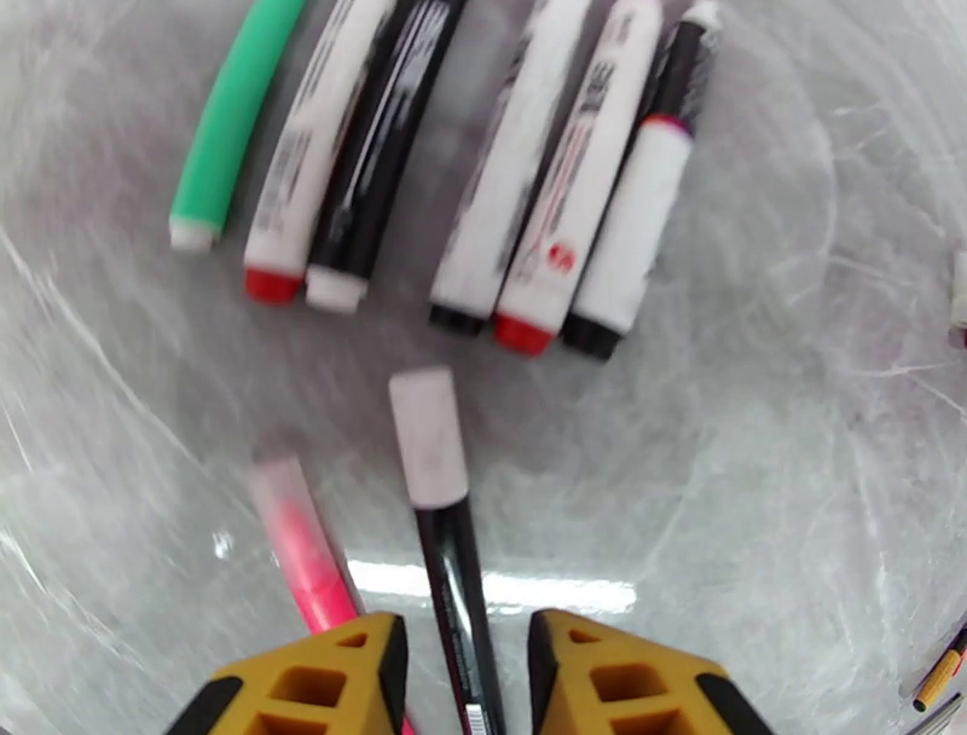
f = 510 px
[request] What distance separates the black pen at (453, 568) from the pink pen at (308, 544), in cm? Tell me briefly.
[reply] Just about 3.8 cm.
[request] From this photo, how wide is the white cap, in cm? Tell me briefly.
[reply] Best guess: 1.6 cm.
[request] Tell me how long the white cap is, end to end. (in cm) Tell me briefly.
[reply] Probably 3.4 cm.
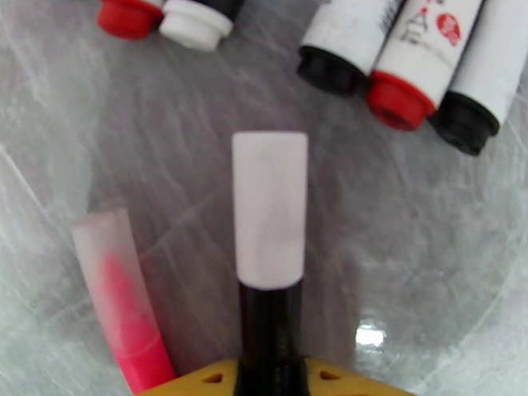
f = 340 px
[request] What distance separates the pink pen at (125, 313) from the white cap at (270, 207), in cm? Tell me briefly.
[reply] Just about 4.6 cm.
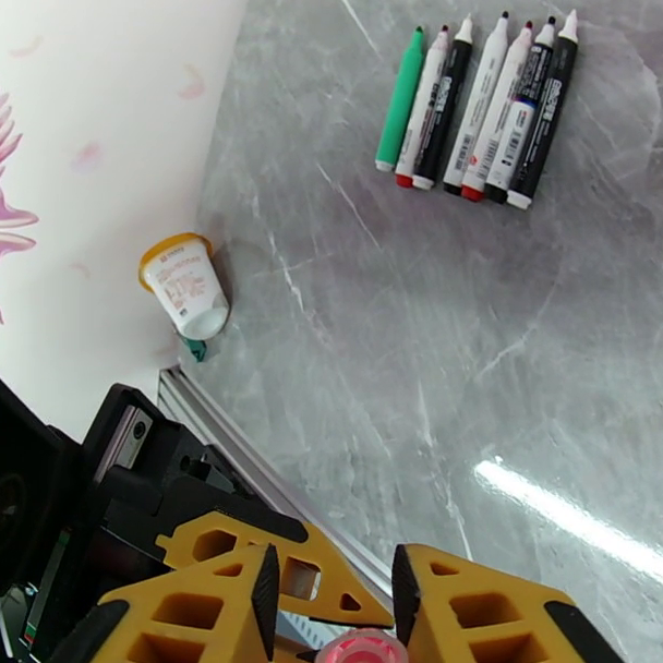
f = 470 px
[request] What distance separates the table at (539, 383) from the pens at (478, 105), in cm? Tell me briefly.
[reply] Just about 17.3 cm.
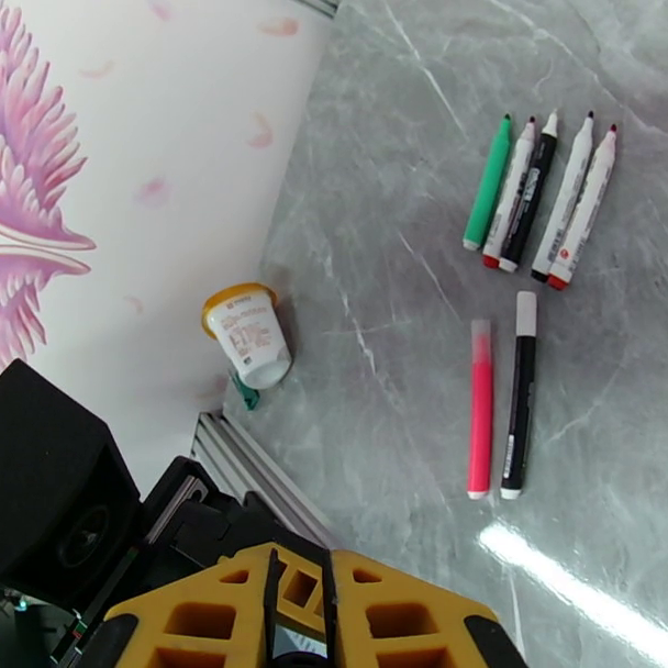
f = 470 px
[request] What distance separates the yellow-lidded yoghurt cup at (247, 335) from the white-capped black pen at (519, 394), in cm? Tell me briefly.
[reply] Just about 32.4 cm.
